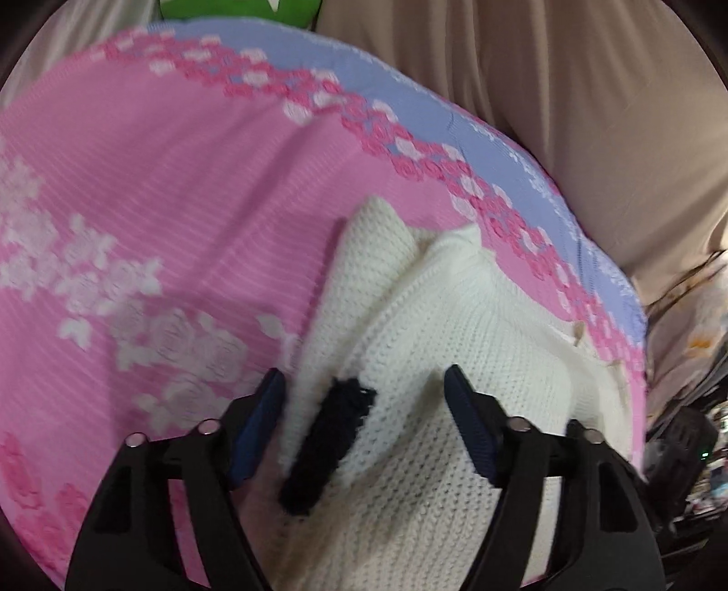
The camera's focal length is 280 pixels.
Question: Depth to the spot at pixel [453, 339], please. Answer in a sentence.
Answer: The spot at pixel [453, 339] sits about 5.4 inches away.

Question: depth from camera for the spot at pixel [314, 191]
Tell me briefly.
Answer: 7.0 inches from the camera.

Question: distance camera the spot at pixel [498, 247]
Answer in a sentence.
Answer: The camera is 10.6 inches from the spot at pixel [498, 247].

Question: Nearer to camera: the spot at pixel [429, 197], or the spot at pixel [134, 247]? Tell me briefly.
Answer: Going with the spot at pixel [134, 247].

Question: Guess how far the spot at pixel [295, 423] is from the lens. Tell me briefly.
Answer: 4.0 inches from the camera.

